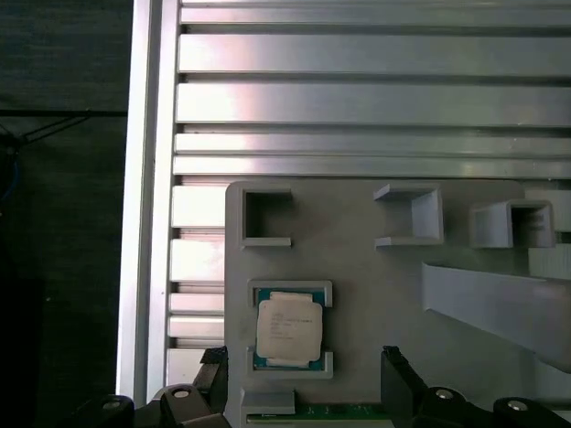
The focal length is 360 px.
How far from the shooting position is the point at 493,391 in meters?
0.252

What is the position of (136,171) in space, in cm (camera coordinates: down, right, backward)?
(-3.2, -11.2, -27.3)

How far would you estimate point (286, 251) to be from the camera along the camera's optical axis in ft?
0.857

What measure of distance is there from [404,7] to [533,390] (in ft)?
0.977

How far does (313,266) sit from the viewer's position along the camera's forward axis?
0.260 metres

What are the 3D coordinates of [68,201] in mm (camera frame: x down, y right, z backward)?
(-39, -683, -1125)

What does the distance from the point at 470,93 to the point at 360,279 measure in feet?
0.539

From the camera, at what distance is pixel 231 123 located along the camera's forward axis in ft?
0.907

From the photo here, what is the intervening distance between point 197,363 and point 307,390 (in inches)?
3.20

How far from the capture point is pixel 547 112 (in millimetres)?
275

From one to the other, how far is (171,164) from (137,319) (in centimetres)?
11.8

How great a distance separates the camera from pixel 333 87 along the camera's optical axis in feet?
0.911

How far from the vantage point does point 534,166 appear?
0.271 metres

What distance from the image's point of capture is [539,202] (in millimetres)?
224

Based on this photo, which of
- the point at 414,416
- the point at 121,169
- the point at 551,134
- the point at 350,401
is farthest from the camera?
the point at 121,169

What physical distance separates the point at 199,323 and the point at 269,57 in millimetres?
208

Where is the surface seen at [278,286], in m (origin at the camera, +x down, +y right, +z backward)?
(0.049, -0.005, -0.246)

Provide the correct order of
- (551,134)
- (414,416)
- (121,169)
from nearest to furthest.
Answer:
(414,416)
(551,134)
(121,169)

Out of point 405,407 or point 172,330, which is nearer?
point 405,407

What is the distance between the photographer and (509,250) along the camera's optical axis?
0.261 metres

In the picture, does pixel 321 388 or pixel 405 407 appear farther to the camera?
pixel 321 388

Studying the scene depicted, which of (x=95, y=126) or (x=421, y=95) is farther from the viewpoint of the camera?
(x=95, y=126)

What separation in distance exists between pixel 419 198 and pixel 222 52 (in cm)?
18.4
